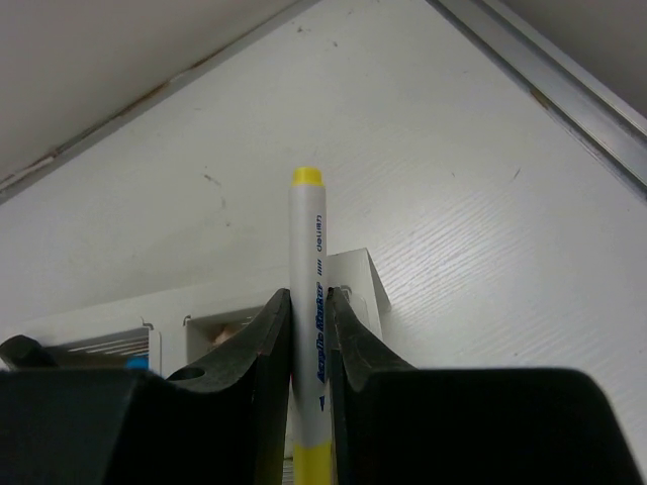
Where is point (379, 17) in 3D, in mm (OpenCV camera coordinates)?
(52, -218, 380)

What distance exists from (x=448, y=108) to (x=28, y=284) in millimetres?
410

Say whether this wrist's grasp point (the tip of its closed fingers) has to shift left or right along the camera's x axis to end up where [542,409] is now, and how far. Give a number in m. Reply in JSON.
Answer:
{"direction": "right", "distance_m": 0.022}

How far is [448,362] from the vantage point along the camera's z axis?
26.7 centimetres

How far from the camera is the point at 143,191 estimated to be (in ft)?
1.230

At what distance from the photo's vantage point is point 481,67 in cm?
33.6

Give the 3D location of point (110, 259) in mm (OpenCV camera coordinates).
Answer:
(-193, 12, 357)

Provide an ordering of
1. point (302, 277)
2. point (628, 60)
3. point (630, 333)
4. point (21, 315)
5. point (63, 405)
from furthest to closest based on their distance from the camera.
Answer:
point (21, 315)
point (628, 60)
point (630, 333)
point (302, 277)
point (63, 405)

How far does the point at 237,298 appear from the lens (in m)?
0.172

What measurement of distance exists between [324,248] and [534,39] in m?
0.336

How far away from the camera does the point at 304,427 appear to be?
0.123 meters

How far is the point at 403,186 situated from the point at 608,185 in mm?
144

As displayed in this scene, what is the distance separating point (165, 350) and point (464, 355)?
19.0cm

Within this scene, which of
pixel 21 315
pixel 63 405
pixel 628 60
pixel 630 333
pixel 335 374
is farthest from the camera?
pixel 21 315

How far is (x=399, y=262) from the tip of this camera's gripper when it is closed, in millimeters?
160

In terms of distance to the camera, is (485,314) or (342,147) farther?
(342,147)

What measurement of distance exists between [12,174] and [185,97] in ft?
0.695

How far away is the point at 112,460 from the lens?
3.0cm

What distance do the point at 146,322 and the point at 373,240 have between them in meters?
0.178

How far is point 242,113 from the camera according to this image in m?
0.379

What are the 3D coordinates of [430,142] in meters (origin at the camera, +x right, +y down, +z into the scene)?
(0.085, -0.083, 0.325)

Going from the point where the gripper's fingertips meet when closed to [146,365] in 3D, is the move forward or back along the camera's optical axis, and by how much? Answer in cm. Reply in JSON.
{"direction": "forward", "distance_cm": 3.4}

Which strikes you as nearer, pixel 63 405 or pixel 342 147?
pixel 63 405

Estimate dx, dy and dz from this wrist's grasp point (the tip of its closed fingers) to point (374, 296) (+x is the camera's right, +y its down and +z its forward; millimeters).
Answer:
(25, 2, 13)

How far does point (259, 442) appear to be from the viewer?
0.228 feet

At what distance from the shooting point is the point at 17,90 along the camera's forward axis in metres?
0.370

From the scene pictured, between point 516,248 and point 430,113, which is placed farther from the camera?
point 430,113
